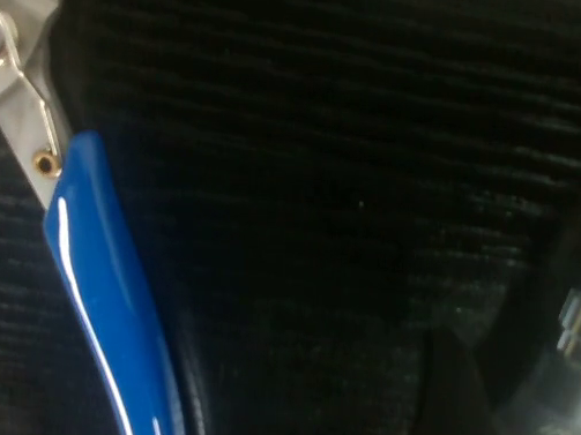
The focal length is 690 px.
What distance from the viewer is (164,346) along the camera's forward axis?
0.133 m

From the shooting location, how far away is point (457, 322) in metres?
0.127

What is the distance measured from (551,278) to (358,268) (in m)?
0.034

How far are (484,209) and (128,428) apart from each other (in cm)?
7.8

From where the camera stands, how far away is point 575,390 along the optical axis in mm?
120

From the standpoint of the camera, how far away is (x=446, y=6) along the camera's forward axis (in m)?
0.114

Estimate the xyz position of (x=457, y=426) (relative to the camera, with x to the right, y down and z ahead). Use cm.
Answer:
(2.0, 2.5, 8.2)

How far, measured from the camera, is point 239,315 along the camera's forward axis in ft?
0.435

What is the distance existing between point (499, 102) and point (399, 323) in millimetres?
44

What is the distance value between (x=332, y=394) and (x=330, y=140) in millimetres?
50

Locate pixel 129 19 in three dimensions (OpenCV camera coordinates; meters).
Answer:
(-0.027, -0.034, 0.121)

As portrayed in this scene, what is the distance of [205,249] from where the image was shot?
5.13 inches

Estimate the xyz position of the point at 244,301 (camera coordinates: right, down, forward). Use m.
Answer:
(-0.009, 0.016, 0.132)

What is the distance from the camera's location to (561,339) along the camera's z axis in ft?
0.399

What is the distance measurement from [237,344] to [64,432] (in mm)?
44

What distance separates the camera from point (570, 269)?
12.3 cm

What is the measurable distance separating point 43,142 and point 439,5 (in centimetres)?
7.3

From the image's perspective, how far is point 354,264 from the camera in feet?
0.417
